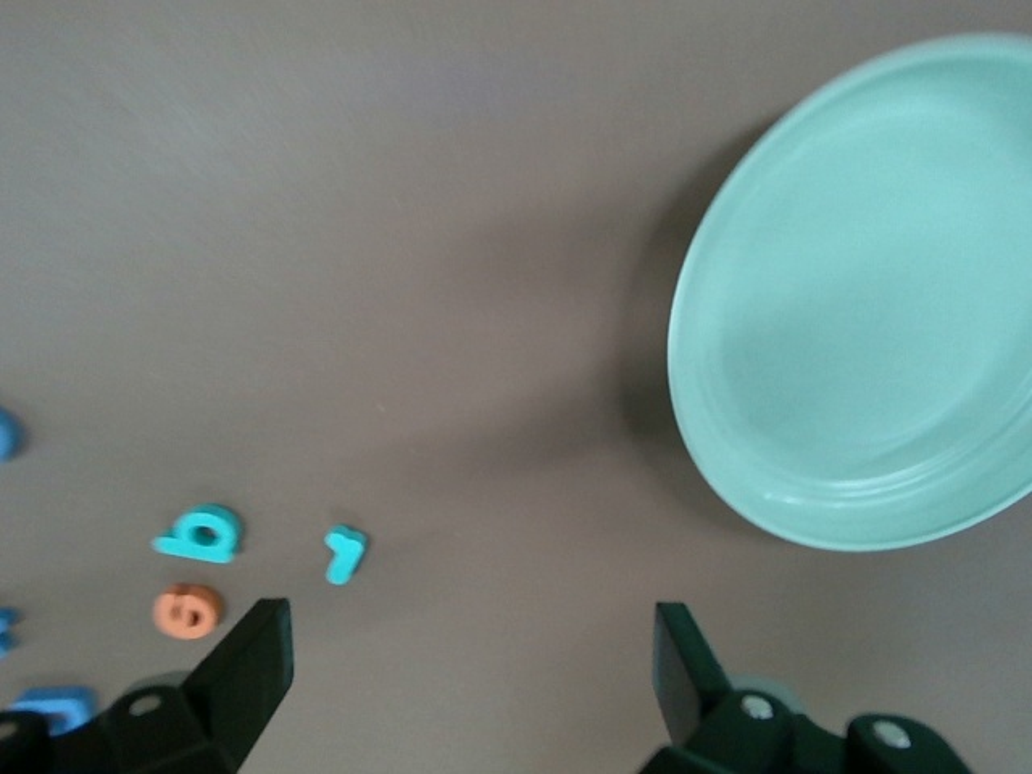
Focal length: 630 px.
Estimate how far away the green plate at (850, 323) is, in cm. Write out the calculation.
Actual span ~ 19.0 cm
Opposite edges: (850, 73), (850, 549)
Apparent span = 549 - 73 = 476 px
Distance from the camera = focal length * actual span / apparent span = 630 * 19.0 / 476 = 25.1 cm
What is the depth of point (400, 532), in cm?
28.5
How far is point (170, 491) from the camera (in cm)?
27.0
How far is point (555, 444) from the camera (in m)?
0.27
